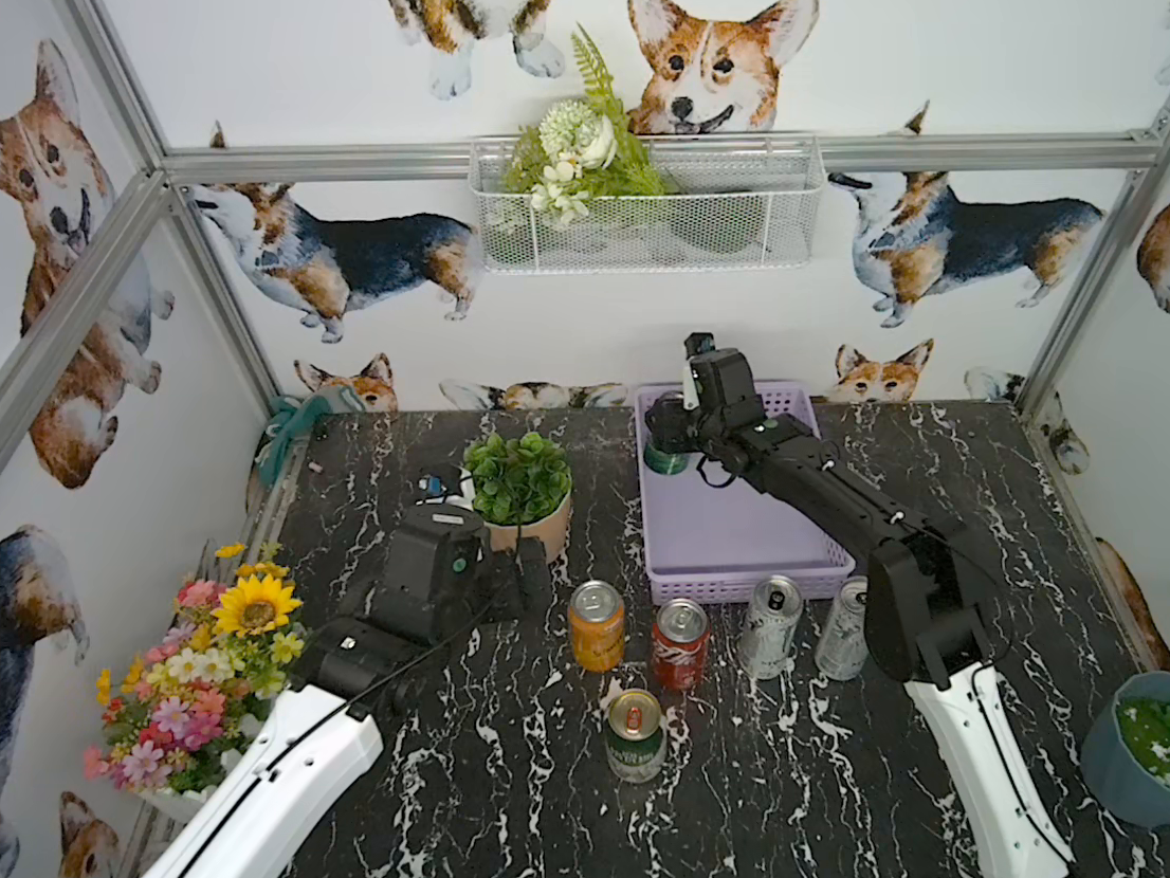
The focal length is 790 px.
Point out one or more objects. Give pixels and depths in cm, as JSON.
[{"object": "orange soda can", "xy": [598, 611], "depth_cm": 89.3}]
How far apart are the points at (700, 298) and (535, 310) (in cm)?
23.8
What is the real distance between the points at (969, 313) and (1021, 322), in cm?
8.2
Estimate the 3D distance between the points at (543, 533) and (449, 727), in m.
0.250
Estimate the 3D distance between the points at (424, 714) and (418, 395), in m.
0.532
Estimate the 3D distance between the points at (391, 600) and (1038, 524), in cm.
91.6
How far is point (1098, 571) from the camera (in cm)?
111.0
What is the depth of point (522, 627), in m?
1.000
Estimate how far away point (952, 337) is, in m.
1.193
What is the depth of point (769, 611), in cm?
85.1
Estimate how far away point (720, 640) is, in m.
0.988
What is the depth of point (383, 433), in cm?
122.7
